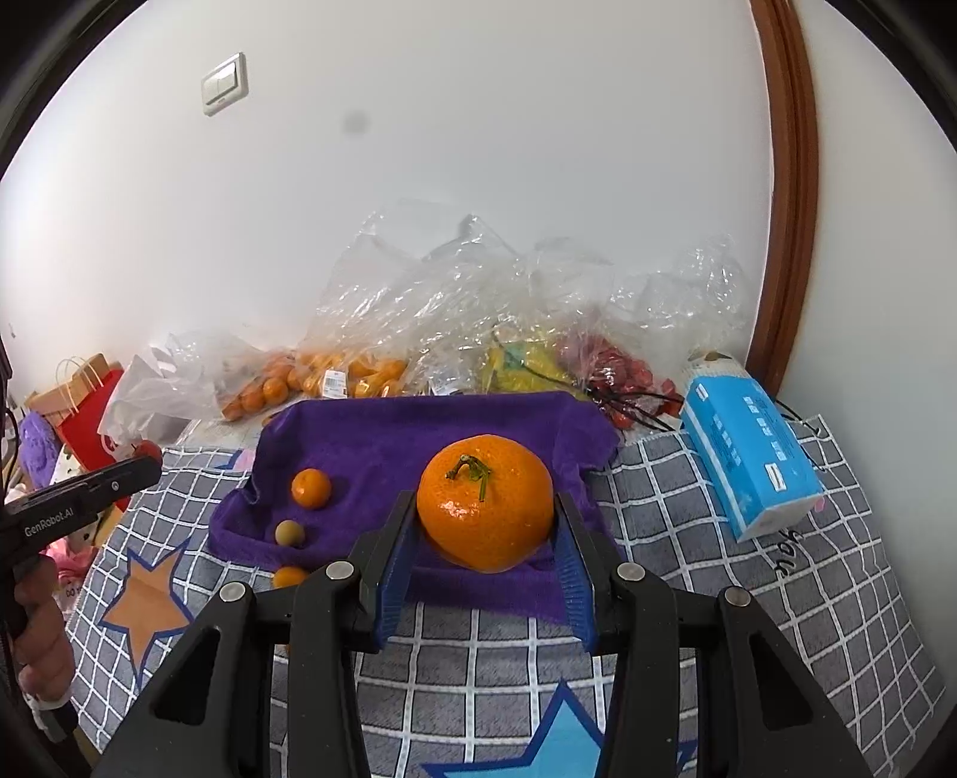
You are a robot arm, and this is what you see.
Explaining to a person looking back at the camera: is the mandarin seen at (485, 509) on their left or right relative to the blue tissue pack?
right
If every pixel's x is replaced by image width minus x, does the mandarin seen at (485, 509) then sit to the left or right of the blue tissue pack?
right
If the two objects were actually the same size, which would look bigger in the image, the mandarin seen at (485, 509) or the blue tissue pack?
the mandarin
